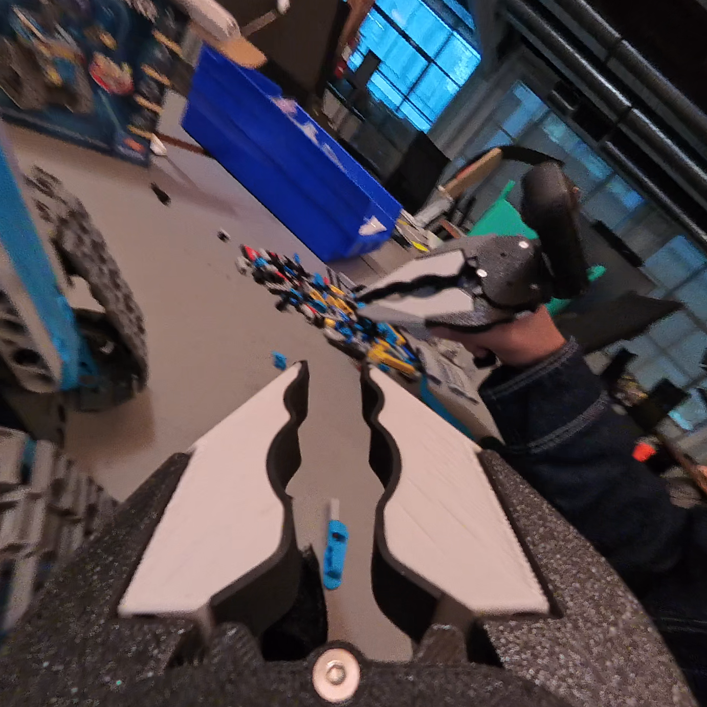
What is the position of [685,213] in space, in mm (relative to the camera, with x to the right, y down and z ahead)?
(3877, -1583, 5268)

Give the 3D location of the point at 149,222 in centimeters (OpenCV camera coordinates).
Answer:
(-16.9, -10.3, 34.9)

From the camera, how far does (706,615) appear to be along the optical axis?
0.277 meters

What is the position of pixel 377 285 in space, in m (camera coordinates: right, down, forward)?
(0.019, -0.057, 0.386)

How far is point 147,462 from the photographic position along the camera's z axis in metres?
0.185

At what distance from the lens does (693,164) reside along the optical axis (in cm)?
461.8

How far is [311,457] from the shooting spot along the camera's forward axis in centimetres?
26.4

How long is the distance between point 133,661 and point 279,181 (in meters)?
0.580

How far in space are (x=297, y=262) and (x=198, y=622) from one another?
47.8 centimetres

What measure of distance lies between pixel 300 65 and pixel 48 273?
0.495 meters

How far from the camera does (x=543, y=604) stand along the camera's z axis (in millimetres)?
60

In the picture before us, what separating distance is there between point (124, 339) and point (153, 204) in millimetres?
249

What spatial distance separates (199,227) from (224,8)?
0.190m

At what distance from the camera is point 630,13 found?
4.366 m

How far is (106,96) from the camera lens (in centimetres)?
36.1

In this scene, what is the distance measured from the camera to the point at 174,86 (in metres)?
0.992

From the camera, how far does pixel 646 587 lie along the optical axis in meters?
0.353
